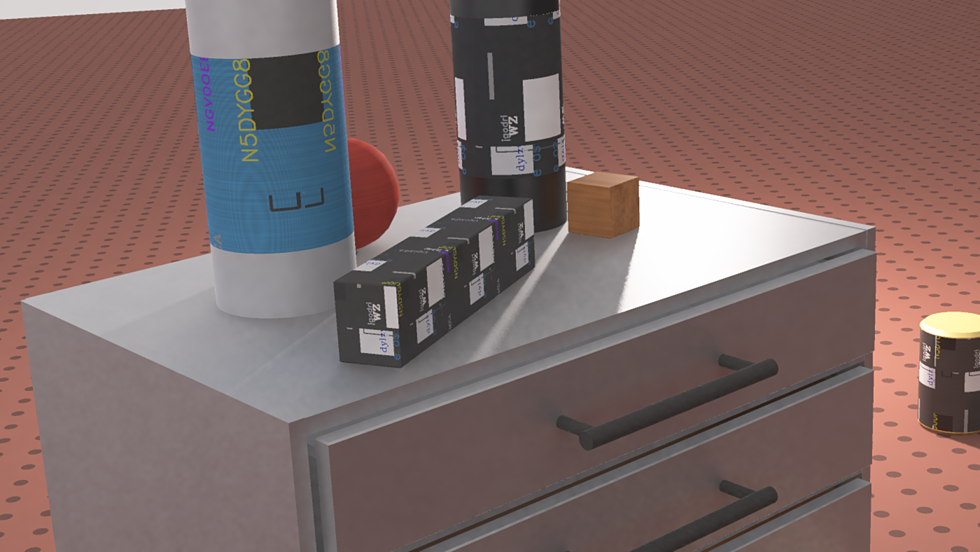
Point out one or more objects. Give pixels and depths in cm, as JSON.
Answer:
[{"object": "box", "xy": [432, 281], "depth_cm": 85.8}]

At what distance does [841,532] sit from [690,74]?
109.28 inches

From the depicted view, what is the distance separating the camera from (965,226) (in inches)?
91.64

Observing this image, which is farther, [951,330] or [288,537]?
[951,330]

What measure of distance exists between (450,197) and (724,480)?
1.116ft

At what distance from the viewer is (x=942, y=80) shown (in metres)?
3.517

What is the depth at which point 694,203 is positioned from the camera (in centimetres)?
114.2

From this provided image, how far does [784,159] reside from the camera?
2823 millimetres

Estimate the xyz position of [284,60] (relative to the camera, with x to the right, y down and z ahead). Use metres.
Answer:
(-0.117, -0.122, 0.885)

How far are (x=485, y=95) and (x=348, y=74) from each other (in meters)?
3.010

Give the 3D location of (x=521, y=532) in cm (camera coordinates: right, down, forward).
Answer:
(1.8, 14.3, 86.6)

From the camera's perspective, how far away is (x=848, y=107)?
10.706 feet

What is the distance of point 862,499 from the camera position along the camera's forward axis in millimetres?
1084

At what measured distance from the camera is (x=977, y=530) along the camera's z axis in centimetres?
137.1

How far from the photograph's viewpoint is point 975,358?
1547 millimetres

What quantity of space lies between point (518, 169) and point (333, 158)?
18.7 centimetres

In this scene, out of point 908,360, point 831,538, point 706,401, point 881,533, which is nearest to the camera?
point 706,401

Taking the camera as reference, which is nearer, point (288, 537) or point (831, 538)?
point (288, 537)
